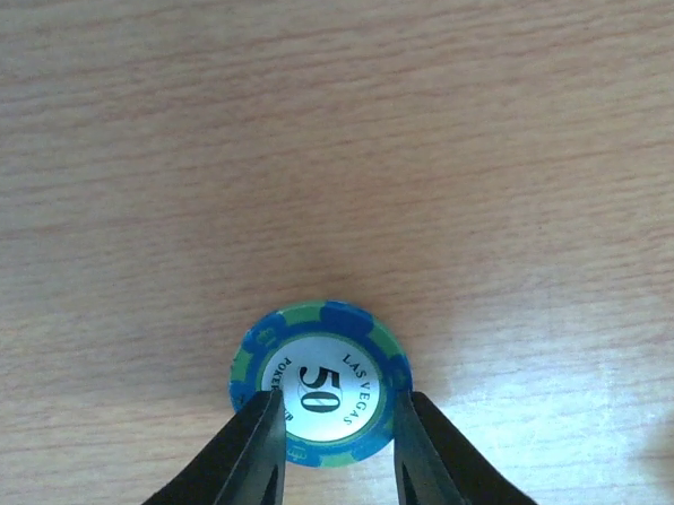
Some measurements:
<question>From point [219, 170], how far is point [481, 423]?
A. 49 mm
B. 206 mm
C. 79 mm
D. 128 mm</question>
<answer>C</answer>
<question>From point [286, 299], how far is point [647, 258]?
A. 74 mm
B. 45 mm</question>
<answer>A</answer>
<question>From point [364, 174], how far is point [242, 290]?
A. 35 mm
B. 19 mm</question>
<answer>A</answer>
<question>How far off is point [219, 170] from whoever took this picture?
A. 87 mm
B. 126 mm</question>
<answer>A</answer>
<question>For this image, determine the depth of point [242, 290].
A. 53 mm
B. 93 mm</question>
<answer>B</answer>
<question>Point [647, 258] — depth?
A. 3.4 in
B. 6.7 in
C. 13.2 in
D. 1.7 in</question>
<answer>A</answer>
